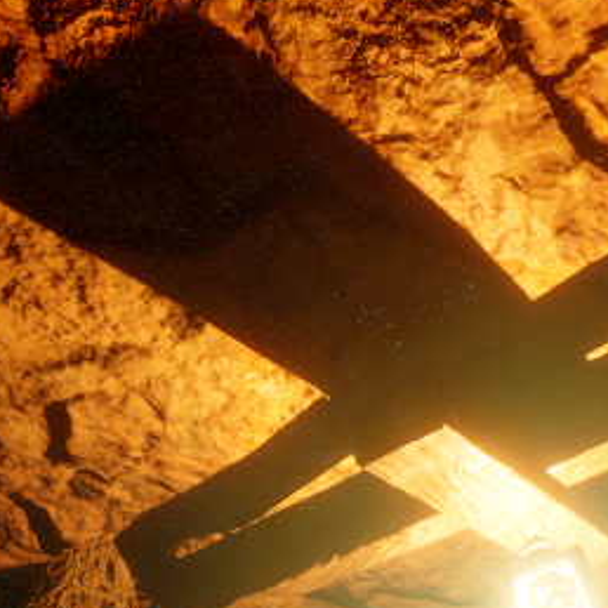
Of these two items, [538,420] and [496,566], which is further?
[496,566]

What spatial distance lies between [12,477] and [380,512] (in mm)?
1314

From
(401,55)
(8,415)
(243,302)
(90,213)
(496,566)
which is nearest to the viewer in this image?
(401,55)

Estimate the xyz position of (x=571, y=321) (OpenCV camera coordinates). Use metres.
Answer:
(0.84, 0.06, 2.36)

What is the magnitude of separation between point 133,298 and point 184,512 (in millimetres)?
1259

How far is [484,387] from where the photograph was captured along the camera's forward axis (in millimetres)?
2579

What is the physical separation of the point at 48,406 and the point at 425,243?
4.38 ft

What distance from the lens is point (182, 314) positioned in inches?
87.3

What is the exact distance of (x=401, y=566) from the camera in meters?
3.69

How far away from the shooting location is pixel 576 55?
1663mm

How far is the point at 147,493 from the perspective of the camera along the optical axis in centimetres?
291

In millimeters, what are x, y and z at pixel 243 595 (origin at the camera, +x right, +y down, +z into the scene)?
(-222, 1079, 2762)

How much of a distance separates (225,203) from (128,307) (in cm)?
50

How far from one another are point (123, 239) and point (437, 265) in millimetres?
858

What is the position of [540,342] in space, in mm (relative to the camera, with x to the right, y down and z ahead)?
(761, 128, 2410)

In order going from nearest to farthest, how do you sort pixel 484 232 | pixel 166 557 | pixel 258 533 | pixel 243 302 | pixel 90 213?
pixel 90 213 → pixel 484 232 → pixel 243 302 → pixel 258 533 → pixel 166 557

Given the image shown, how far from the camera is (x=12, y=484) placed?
273 centimetres

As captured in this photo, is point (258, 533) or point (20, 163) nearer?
point (20, 163)

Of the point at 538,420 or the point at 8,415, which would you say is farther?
the point at 8,415

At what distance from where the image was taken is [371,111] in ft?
5.46

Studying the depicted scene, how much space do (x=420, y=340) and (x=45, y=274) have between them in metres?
1.13

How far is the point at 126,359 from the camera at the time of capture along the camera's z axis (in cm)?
234

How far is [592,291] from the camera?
227cm
